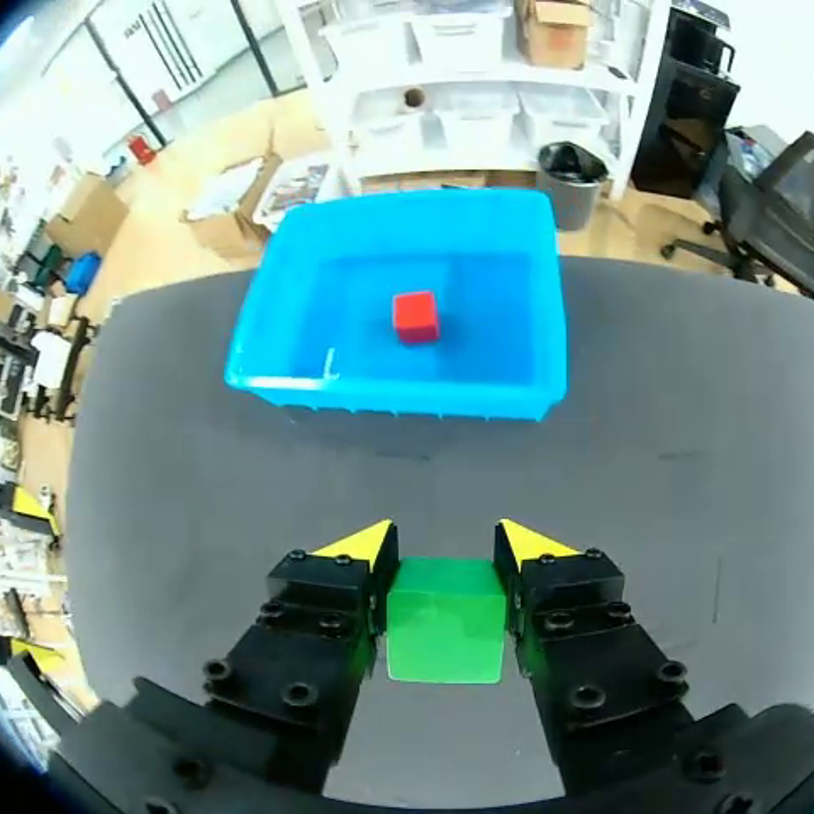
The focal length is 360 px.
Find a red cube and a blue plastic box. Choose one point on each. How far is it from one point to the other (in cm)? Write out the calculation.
Red cube: at (416, 321), depth: about 25.4 cm
Blue plastic box: at (317, 346), depth: about 29.0 cm
Offset across the image: about 9.1 cm
Depth offset = 29.0 - 25.4 = 3.6 cm
Straight-line distance = sqrt(offset across the image^2 + depth offset^2) = sqrt(9.1^2 + 3.6^2) = 9.8 cm
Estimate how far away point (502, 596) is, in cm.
9.9
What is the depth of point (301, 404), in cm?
26.0
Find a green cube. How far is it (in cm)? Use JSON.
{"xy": [445, 602], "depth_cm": 9.8}
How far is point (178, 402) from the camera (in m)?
0.28
